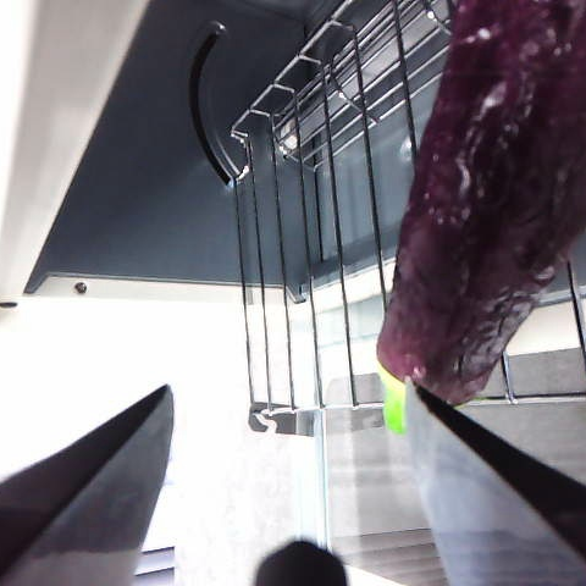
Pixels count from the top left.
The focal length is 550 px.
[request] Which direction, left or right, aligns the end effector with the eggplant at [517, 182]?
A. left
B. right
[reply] B.
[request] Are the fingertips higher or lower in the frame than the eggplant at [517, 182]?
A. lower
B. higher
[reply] A.
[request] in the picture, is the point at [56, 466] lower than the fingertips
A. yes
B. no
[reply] A.
